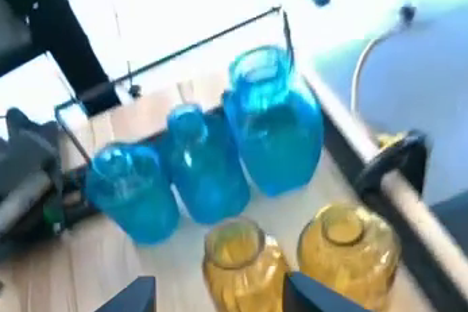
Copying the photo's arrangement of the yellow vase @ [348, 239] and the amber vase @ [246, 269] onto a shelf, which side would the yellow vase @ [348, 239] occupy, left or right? Right.
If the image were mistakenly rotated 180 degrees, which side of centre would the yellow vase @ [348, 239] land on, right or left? Left.
